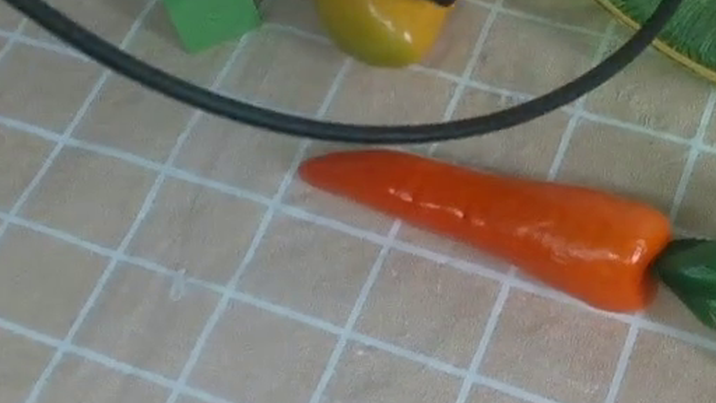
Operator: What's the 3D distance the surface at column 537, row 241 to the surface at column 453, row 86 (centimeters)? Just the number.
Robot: 9.7
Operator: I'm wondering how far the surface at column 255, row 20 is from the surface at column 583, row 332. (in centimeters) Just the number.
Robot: 19.3
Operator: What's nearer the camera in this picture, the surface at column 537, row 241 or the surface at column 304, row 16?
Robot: surface at column 537, row 241
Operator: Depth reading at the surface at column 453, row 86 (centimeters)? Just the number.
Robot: 51.0
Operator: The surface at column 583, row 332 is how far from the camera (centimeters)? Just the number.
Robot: 44.8
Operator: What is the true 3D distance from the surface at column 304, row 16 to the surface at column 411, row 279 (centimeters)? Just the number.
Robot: 13.5
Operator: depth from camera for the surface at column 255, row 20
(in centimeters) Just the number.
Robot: 53.2
